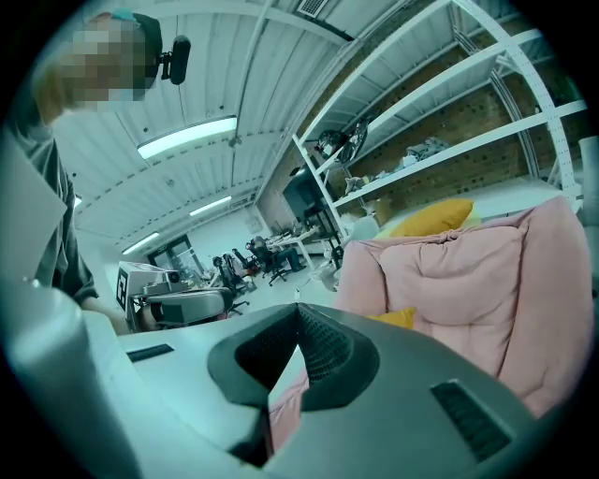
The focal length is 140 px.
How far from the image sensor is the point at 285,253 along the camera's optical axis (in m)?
3.340

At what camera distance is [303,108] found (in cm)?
184.0

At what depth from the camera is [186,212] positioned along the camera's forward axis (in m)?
3.440

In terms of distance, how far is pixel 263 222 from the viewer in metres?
5.645

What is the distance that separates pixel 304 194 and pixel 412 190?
1.596m

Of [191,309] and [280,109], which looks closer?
[191,309]

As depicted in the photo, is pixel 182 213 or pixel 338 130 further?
pixel 182 213

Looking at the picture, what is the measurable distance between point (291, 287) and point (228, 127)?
9.142 ft

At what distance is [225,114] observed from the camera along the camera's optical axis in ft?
5.059

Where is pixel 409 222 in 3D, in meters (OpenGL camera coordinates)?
(0.411, 0.056, -0.456)

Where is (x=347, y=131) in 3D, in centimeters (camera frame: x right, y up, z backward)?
(63.1, 140.9, -158.0)

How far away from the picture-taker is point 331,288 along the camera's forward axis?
186.3cm

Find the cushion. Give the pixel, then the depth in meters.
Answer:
(398, 318), 0.295 meters

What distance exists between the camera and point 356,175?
74.40 inches

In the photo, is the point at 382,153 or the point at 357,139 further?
the point at 382,153

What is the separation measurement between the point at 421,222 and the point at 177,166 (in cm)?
312.9

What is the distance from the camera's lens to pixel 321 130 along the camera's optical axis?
1.433m

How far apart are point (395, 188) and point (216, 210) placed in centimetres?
547.1
